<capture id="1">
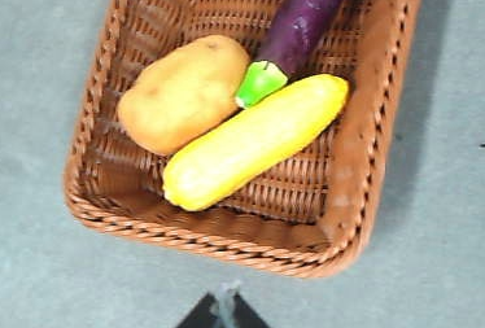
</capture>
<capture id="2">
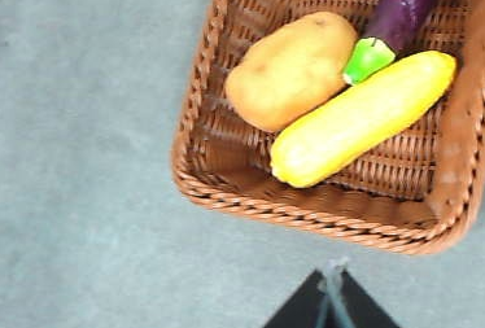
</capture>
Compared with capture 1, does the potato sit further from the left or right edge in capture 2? left
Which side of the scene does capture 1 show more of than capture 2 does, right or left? right
